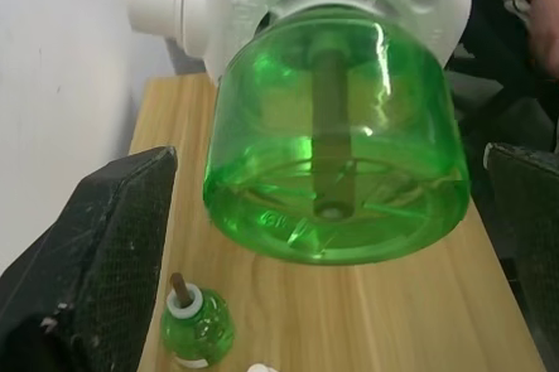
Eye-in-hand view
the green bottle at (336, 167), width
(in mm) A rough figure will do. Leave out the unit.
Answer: 46
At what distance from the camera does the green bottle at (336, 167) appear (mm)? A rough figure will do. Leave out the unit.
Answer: 86
